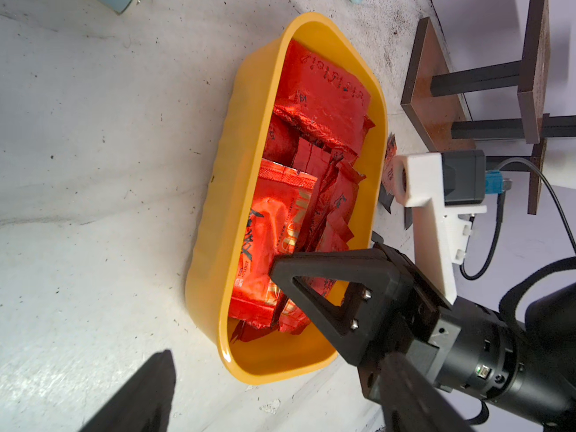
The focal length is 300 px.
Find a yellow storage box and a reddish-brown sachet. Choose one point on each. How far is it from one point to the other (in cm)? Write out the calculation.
Yellow storage box: pixel (278, 356), depth ≈ 22.8 cm
Reddish-brown sachet: pixel (284, 185), depth ≈ 20.3 cm
Difference in the image plane ≈ 12.2 cm
Depth difference = 22.8 - 20.3 = 2.5 cm
Distance = √(difference in the image plane² + depth difference²) = √(12.2² + 2.5²) = 12.5 cm
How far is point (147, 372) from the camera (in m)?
0.081
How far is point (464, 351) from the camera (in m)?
0.179
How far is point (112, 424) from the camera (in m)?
0.064
